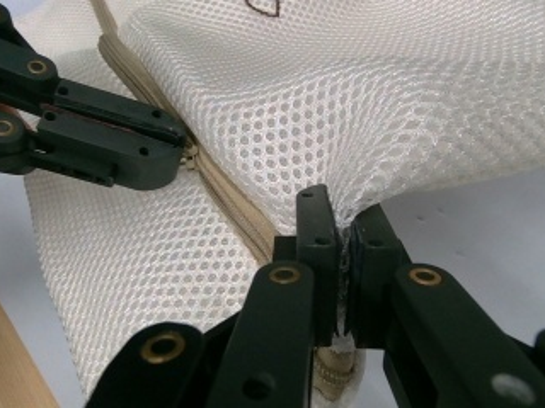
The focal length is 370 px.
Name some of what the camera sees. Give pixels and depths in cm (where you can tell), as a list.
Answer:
- mesh [416, 102]
- small metal slider [189, 152]: 14.8 cm

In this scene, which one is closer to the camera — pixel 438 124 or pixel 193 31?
pixel 438 124

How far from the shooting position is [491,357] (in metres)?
0.05

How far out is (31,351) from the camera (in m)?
0.22

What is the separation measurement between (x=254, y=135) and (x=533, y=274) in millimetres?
129

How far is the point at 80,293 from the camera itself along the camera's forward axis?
0.487ft

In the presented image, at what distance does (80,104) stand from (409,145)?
0.11 m

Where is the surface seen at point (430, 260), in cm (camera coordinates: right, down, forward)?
(7.1, 2.6, 16.2)

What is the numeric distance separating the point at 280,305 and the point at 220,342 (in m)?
0.01

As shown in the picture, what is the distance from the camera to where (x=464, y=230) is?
162mm

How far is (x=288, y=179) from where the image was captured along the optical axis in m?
0.11

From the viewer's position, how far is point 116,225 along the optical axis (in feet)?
0.51

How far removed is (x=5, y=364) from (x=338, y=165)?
0.750ft

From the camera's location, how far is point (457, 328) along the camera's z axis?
5.6 centimetres

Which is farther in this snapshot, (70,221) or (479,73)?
(70,221)

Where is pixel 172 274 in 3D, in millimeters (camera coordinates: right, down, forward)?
(-34, 24, 128)

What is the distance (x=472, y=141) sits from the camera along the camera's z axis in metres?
0.09
